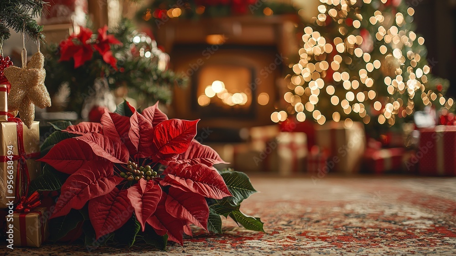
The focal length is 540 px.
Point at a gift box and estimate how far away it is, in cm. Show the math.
Position in the image: (342, 145)
Edge pixels: (329, 122), (357, 172)
Size in pixels = √((357 − 329)² + (172 − 122)²) = 57 px
True size ≈ 26.0 cm
Depth = focal length × true size / size in pixels = 540 × 26.0 / 57 = 246.3 cm
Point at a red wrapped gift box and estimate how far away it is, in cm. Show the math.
Position in the image: (384, 160)
Edge pixels: (364, 162), (403, 157)
Size in pixels = √((403 − 364)² + (162 − 157)²) = 39 px
True size ≈ 17.5 cm
Depth = focal length × true size / size in pixels = 540 × 17.5 / 39 = 242.3 cm
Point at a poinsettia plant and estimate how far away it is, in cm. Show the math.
Position in the image: (138, 180)
Edge pixels: (43, 169), (255, 191)
Size in pixels = √((255 − 43)² + (191 − 169)²) = 213 px
True size ≈ 33.1 cm
Depth = focal length × true size / size in pixels = 540 × 33.1 / 213 = 83.9 cm
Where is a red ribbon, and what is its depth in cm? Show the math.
Position in the image: (26, 210)
Edge pixels: (24, 245), (33, 192)
Size in pixels = √((33 − 24)² + (245 − 192)²) = 54 px
True size ≈ 8.3 cm
Depth = focal length × true size / size in pixels = 540 × 8.3 / 54 = 83.0 cm
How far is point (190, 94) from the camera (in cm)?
319.2
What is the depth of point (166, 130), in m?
0.858
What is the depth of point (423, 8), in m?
3.484
